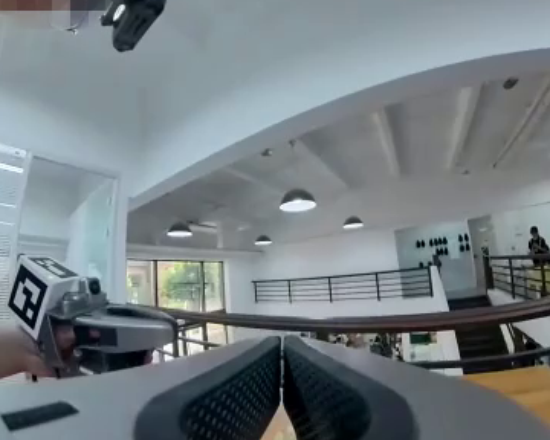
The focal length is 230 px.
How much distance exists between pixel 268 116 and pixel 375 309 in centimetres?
576.4

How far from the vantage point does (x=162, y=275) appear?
18.934ft

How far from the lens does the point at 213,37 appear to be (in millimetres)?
2040

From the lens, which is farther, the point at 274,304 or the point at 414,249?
the point at 274,304

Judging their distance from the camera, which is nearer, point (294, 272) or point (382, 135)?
point (382, 135)

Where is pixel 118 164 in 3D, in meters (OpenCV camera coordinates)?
(-1.665, -0.601, 2.185)

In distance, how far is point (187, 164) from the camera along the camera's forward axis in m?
1.770

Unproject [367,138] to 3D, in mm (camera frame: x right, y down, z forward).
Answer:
(1742, -1566, 4082)

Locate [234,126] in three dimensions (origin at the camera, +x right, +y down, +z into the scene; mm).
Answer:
(-283, -654, 1544)

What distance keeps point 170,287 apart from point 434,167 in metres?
7.593

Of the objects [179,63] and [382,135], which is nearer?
[179,63]

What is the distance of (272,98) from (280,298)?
6439mm

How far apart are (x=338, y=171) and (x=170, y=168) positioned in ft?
13.698

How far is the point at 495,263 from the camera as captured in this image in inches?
156.73

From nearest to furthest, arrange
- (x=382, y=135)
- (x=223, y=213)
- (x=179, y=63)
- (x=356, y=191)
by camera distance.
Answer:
(x=179, y=63) → (x=382, y=135) → (x=223, y=213) → (x=356, y=191)

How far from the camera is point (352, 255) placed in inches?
239.59

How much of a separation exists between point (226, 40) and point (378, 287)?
5.964 m

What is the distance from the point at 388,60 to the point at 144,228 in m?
5.090

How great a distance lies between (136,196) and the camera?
86.94 inches

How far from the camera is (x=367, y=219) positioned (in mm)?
6011

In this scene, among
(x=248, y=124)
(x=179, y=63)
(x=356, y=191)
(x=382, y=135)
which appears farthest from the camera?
(x=356, y=191)

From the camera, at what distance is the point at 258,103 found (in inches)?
57.44

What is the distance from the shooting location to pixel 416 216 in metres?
5.499
